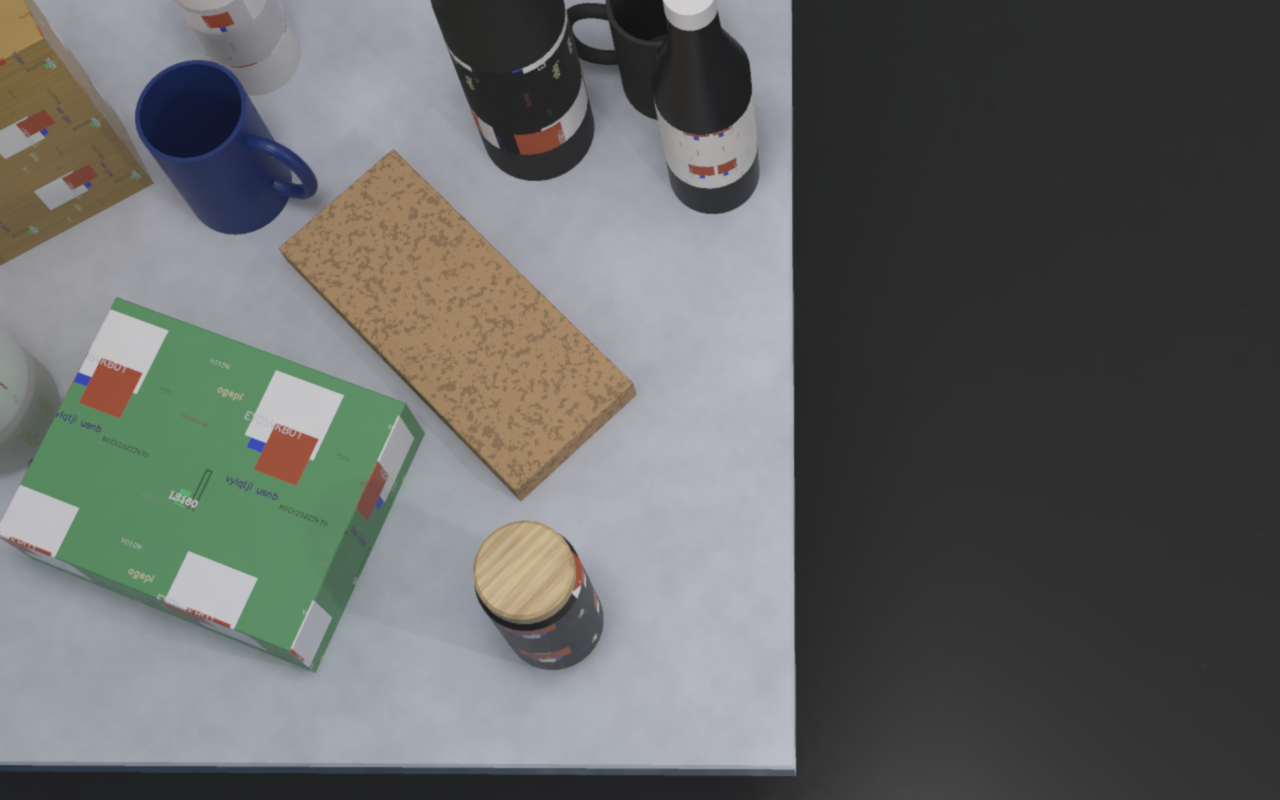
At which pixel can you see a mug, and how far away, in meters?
[234, 170], 1.267 meters

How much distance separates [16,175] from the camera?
127.5cm

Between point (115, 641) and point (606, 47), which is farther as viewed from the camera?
point (606, 47)

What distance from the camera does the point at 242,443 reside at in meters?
1.23

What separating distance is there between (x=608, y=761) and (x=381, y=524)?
0.21 m

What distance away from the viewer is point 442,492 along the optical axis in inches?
49.97

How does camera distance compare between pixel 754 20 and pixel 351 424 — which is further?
pixel 754 20

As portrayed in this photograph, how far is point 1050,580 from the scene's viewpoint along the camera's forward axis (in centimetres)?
187.7

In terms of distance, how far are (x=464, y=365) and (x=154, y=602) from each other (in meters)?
0.24

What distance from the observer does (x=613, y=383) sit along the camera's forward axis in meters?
1.26

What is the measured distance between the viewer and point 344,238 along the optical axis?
4.290ft

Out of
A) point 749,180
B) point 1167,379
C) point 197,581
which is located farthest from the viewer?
point 1167,379

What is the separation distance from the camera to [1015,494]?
6.259ft

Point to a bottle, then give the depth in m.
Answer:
[705, 109], 1.180 m

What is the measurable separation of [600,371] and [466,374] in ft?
0.28

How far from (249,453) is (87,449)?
0.337 feet

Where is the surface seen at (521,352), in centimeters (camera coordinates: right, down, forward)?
(-7.5, -3.0, 126.9)

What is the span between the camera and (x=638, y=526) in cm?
124.9

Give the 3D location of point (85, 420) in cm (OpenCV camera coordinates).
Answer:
(-34.4, 1.3, 124.2)
